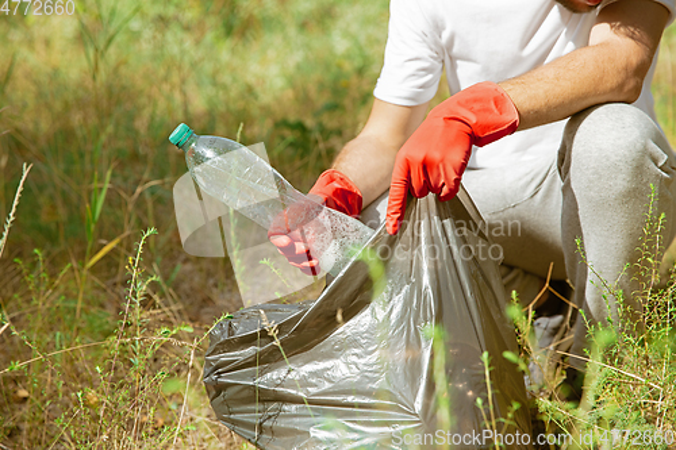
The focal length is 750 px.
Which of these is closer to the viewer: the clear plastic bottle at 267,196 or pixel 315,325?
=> Pixel 315,325 is the nearer one.
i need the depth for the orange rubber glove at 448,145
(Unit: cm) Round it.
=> I'd estimate 92 cm.
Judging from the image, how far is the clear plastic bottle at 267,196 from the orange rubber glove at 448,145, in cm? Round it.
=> Straight line: 33 cm.
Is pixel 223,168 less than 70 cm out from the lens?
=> No
